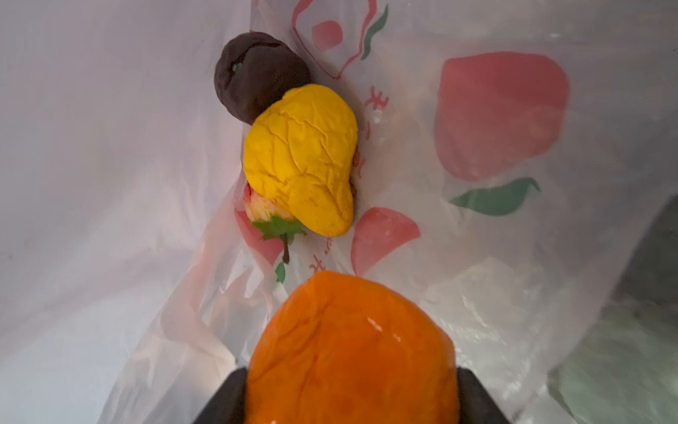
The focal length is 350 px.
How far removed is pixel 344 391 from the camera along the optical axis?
0.270 ft

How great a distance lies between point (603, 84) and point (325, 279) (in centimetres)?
10.3

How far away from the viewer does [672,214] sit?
0.331 feet

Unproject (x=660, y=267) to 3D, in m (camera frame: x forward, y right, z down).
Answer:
(0.106, 0.097, 0.016)

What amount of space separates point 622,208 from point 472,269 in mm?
61

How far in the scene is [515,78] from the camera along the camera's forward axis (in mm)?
127

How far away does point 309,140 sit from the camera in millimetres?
180

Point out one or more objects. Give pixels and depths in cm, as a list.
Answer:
- dark fruit [253, 70]: 20.3 cm

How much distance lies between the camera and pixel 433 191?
166 millimetres

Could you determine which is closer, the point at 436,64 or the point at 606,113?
the point at 606,113

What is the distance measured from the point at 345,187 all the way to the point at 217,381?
24.3 centimetres

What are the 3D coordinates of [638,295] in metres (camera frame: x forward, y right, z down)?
(0.111, 0.094, 0.024)

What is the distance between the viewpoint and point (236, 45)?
21.9cm

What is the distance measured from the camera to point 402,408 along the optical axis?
8.0cm

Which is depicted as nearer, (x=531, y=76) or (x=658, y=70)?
(x=658, y=70)

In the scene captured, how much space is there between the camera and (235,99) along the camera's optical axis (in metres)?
0.211

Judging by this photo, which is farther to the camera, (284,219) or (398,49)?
(284,219)

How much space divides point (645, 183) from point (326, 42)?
17.0 centimetres
